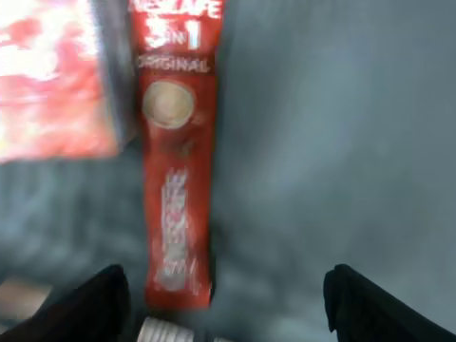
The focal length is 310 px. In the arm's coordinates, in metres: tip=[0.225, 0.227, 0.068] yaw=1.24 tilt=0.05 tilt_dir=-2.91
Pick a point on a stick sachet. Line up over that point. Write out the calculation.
Stick sachet: at (175, 162)
Where the gripper would land: (231, 204)
Offset right in the picture ≈ -0.022 m
Offset up in the picture ≈ 0.024 m
Picture right, in the arm's axes = (cos(yaw), sin(yaw)) = (cos(1.24), sin(1.24)) = (0.325, 0.946)
Picture up, in the arm's axes = (-sin(yaw), cos(yaw)) = (-0.946, 0.325)
Move = offset right × picture right + offset up × picture up = -0.022 × (0.325, 0.946) + 0.024 × (-0.946, 0.325) = (-0.030, -0.013) m
Goal = tip + move = (0.225, 0.227) + (-0.030, -0.013) = (0.195, 0.214) m
Distance to move = √((-0.030)² + (-0.013)²) = 0.033 m
Lined up already (within 0.02 m)? 0.033 ≥ 0.02, so no
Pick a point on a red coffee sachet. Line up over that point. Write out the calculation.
Red coffee sachet: at (175, 190)
Where the gripper would land: (231, 204)
Offset right in the picture ≈ -0.023 m
Offset up in the picture ≈ 0.011 m
Picture right, in the arm's axes = (cos(yaw), sin(yaw)) = (cos(1.24), sin(1.24)) = (0.325, 0.946)
Picture up, in the arm's axes = (-sin(yaw), cos(yaw)) = (-0.946, 0.325)
Move = offset right × picture right + offset up × picture up = -0.023 × (0.325, 0.946) + 0.011 × (-0.946, 0.325) = (-0.018, -0.018) m
Goal = tip + move = (0.225, 0.227) + (-0.018, -0.018) = (0.207, 0.209) m
Distance to move = √((-0.018)² + (-0.018)²) = 0.025 m
Lined up already (within 0.02 m)? 0.025 ≥ 0.02, so no
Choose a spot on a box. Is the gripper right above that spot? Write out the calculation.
Box: at (30, 77)
Where the gripper would land: (231, 204)
Offset right in the picture ≈ -0.061 m
Offset up in the picture ≈ 0.057 m
Picture right, in the arm's axes = (cos(yaw), sin(yaw)) = (cos(1.24), sin(1.24)) = (0.325, 0.946)
Picture up, in the arm's axes = (-sin(yaw), cos(yaw)) = (-0.946, 0.325)
Move = offset right × picture right + offset up × picture up = -0.061 × (0.325, 0.946) + 0.057 × (-0.946, 0.325) = (-0.074, -0.039) m
Goal = tip + move = (0.225, 0.227) + (-0.074, -0.039) = (0.151, 0.188) m
Distance to move = √((-0.074)² + (-0.039)²) = 0.084 m
Lined up (within 0.02 m)? 0.084 ≥ 0.02, so no
